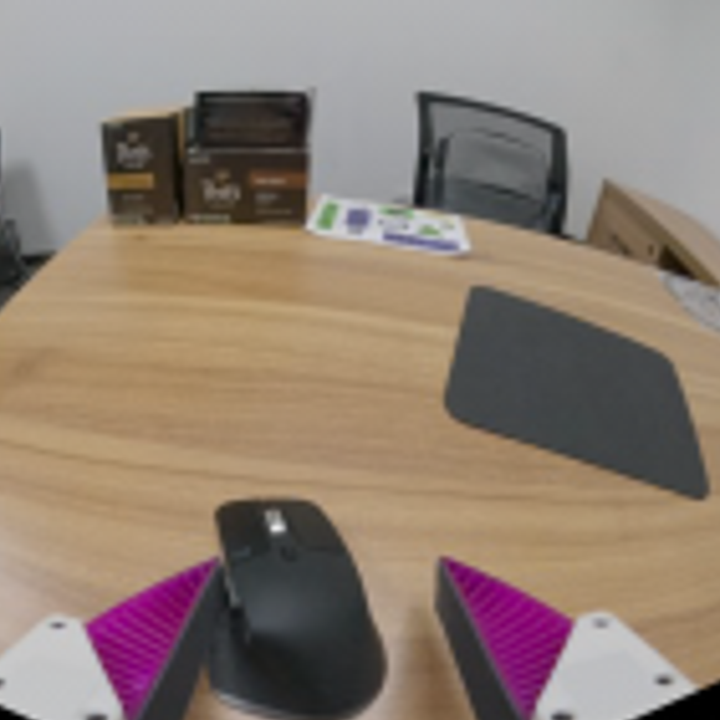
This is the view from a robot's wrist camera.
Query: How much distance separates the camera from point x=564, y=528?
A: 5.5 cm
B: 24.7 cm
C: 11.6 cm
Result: B
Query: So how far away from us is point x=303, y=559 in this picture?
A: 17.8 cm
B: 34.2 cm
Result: A
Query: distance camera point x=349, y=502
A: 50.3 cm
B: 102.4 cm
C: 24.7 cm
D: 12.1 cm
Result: C
